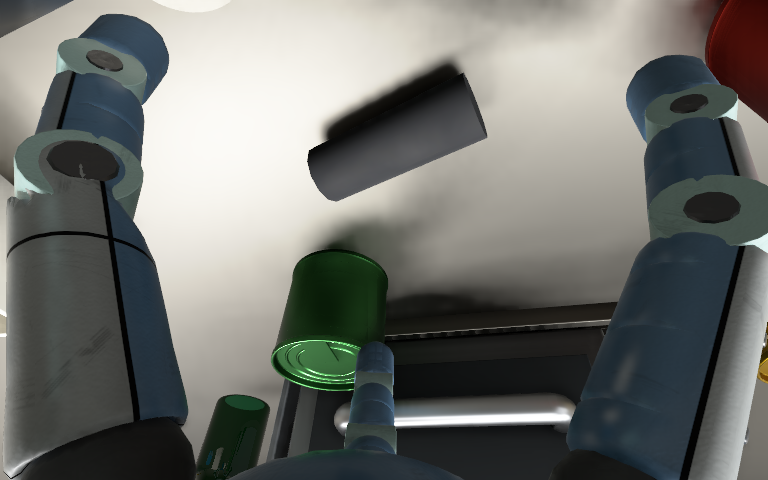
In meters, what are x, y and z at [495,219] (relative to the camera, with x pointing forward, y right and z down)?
(0.207, 0.059, -0.011)

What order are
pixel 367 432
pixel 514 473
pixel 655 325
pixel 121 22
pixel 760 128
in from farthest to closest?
pixel 514 473
pixel 760 128
pixel 367 432
pixel 121 22
pixel 655 325

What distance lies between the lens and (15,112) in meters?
0.173

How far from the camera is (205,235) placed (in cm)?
22.7

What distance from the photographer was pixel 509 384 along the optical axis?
0.787 ft

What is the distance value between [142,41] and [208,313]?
0.230 meters

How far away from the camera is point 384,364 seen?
6.97 inches

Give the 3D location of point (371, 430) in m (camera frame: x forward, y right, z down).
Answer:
(0.136, -0.004, 0.067)

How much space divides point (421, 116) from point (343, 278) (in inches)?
4.16

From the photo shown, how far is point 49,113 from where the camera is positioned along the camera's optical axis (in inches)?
2.80

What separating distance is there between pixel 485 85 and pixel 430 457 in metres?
0.198

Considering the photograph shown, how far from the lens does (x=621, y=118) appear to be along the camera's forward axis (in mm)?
162

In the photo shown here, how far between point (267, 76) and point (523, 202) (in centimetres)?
13.3

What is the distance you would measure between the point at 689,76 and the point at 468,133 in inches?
2.58

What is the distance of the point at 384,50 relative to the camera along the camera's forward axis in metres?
0.147

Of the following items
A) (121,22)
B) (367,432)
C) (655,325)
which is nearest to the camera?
(655,325)

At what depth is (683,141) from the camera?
78mm

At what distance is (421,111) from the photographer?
143 mm

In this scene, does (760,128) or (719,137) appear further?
(760,128)

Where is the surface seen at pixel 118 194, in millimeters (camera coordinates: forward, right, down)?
(66, -45, -8)

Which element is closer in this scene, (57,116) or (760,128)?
(57,116)

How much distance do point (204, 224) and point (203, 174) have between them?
37mm

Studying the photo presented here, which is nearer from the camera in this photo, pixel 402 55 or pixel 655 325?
pixel 655 325
